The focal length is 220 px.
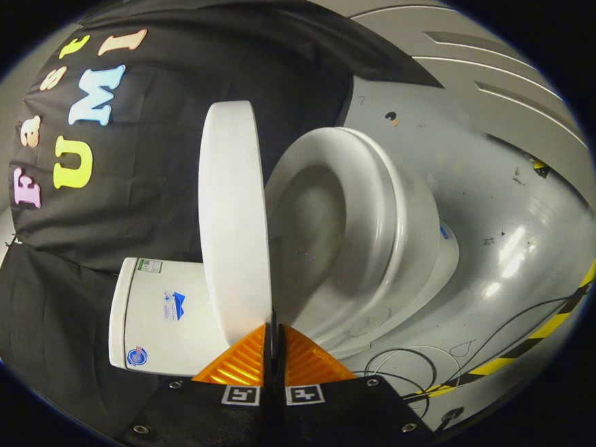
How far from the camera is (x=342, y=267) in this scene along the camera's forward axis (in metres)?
0.215

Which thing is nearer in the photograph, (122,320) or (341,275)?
(341,275)

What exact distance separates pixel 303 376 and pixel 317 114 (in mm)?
1242

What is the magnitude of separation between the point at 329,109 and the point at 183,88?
0.785m

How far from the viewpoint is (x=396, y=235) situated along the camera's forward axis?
183mm

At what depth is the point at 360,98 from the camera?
0.962 m

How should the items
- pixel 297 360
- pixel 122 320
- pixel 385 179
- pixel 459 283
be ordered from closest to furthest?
pixel 297 360, pixel 385 179, pixel 122 320, pixel 459 283

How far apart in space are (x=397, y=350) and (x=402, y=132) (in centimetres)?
87.0

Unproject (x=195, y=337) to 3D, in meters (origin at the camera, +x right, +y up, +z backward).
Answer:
(-0.211, -0.277, -0.369)

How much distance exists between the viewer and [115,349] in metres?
0.251

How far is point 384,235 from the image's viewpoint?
0.602 ft

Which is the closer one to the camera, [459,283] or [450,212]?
[459,283]

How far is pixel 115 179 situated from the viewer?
0.833m

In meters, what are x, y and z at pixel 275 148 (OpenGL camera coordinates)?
(-0.111, 0.444, -1.080)

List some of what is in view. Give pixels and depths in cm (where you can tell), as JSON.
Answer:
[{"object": "white tank", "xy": [163, 316], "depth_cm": 38.0}, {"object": "grey glossy floor", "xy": [505, 203]}, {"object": "black cloth wall", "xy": [141, 183], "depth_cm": 91.4}, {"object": "white toilet lid", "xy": [234, 217]}]

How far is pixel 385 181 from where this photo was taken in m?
0.195

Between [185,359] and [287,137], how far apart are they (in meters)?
1.136

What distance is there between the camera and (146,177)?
2.989 feet
